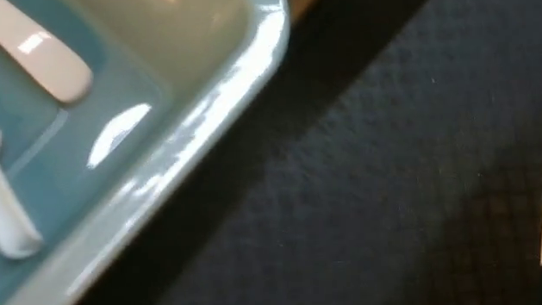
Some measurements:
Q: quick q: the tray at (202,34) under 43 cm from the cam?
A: Yes
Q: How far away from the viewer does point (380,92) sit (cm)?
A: ~34.5 cm
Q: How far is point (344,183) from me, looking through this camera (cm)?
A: ~33.4 cm
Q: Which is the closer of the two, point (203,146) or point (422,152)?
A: Point (203,146)
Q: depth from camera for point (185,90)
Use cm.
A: ~33.3 cm
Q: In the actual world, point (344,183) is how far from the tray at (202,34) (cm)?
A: ~8.9 cm
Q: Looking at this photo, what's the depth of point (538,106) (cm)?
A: ~35.1 cm
